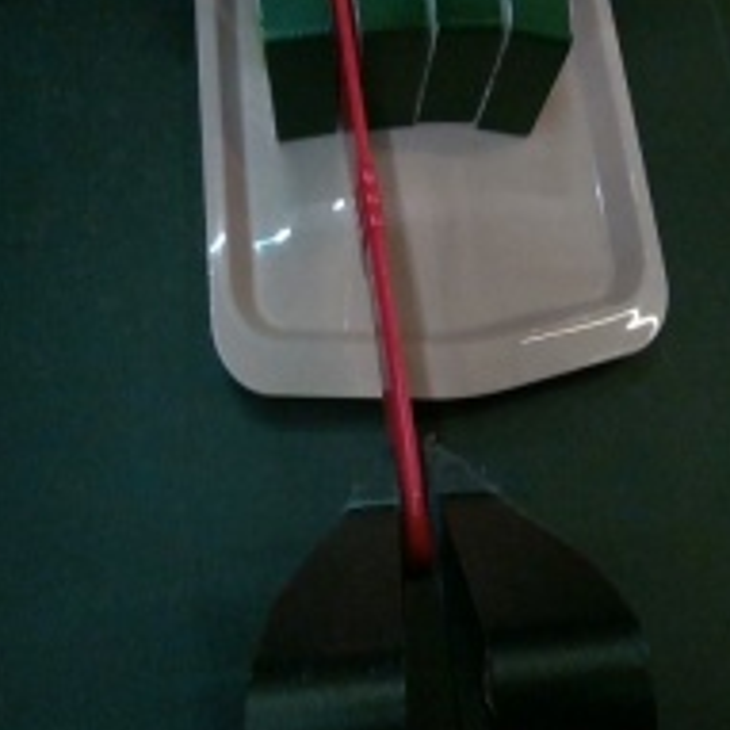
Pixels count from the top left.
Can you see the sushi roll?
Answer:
No
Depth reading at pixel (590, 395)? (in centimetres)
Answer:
It's about 19.6 centimeters away.
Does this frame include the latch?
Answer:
No
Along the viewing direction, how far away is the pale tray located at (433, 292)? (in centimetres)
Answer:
It's 19.9 centimeters away.
